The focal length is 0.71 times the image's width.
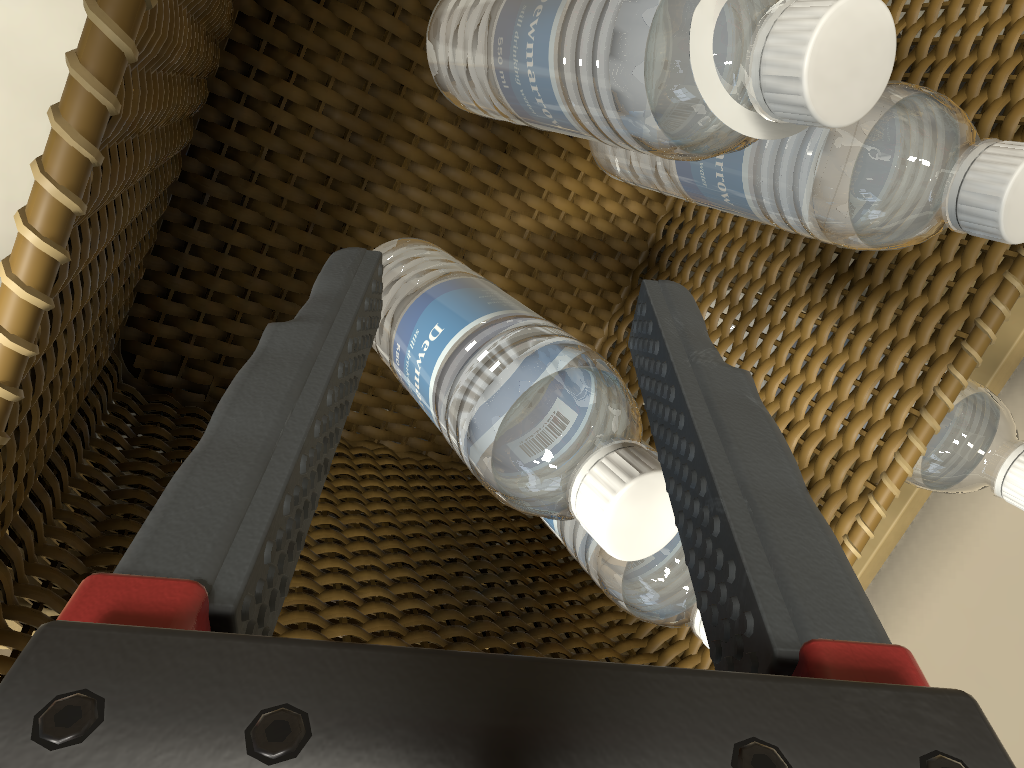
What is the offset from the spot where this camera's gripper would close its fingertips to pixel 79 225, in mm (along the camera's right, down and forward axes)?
(-108, -20, 17)

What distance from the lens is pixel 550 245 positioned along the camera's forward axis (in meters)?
0.437

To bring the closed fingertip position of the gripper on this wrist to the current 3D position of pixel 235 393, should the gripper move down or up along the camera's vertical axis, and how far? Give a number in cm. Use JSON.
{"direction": "down", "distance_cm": 2.1}

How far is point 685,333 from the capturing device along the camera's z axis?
0.142 m

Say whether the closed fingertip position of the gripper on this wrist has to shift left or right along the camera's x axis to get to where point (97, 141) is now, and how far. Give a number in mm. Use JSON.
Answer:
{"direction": "left", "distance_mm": 86}

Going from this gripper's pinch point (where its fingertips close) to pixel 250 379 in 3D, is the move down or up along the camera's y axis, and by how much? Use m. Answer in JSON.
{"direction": "down", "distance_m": 0.019}

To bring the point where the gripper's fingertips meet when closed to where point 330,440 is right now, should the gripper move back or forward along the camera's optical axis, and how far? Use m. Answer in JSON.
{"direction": "back", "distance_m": 0.048}

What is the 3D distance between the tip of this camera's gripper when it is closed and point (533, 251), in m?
0.275

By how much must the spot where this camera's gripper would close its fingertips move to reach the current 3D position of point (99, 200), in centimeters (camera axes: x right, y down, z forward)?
(-10.1, -2.6, 1.3)

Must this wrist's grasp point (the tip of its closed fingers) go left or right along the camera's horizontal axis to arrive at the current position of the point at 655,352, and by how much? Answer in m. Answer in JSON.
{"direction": "right", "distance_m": 0.029}

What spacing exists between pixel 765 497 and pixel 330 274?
0.303ft

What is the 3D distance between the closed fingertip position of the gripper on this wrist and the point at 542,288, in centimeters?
28.5

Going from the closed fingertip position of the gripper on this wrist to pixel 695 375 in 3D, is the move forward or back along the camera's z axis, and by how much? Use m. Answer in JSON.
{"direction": "back", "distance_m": 0.038}

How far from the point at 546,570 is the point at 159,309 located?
24.8 centimetres

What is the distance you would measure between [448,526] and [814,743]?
362mm

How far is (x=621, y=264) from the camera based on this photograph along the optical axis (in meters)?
0.465

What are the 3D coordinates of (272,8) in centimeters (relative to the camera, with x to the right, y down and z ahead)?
(-10.7, -16.7, 32.8)

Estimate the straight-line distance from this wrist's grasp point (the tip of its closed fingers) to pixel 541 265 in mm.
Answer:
278

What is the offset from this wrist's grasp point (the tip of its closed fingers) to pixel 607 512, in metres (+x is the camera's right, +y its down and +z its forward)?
(0.028, 0.056, 0.042)

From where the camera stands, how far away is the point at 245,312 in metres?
0.375
